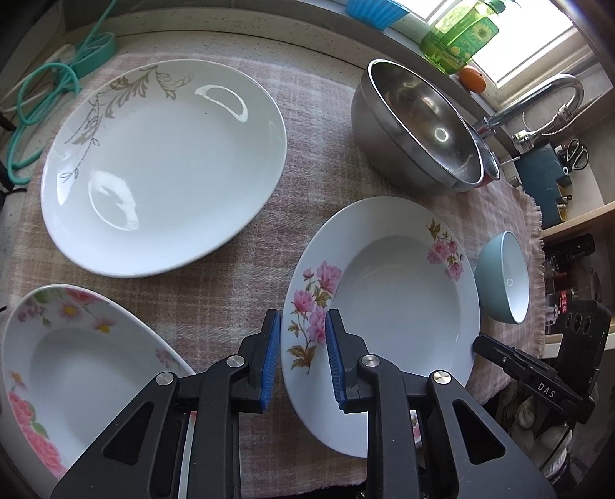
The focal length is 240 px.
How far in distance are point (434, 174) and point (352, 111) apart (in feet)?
0.29

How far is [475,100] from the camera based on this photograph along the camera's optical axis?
1.132 feet

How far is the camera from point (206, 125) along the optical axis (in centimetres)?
15.7

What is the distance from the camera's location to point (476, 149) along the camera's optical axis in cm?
18.0

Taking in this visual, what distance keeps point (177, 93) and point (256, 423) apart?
0.858ft

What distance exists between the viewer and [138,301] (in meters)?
0.12

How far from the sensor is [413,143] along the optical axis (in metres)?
0.13

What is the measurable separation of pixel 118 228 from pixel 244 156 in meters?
0.10

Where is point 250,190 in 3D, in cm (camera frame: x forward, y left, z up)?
(13.7, 3.2, 3.9)

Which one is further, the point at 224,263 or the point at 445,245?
the point at 445,245

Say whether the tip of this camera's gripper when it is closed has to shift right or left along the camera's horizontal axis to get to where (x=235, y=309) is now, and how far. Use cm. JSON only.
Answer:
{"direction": "left", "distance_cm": 4.1}

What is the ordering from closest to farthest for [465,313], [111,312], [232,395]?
[232,395] < [111,312] < [465,313]

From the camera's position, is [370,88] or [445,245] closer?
[370,88]

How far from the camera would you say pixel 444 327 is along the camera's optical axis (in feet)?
0.60

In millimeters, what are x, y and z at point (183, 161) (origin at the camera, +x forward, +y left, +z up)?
(144, 86, 67)

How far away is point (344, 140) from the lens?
203 millimetres

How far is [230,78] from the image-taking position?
144mm

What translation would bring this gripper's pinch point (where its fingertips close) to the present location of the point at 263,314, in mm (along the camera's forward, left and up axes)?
(13, 24, -3)

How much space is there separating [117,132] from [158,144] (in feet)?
0.15

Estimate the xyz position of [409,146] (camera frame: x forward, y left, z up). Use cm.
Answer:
(13.7, -7.3, 7.4)

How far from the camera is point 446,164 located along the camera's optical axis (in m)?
0.19

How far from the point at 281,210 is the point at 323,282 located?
6.1 centimetres

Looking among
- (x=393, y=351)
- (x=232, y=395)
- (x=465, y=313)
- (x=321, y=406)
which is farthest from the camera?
(x=465, y=313)

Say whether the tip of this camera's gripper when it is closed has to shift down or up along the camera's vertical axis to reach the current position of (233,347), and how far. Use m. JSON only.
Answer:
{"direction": "down", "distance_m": 0.021}

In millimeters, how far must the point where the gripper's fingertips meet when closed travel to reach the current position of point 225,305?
47

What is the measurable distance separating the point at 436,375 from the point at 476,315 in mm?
176

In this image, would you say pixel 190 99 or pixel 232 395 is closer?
pixel 232 395
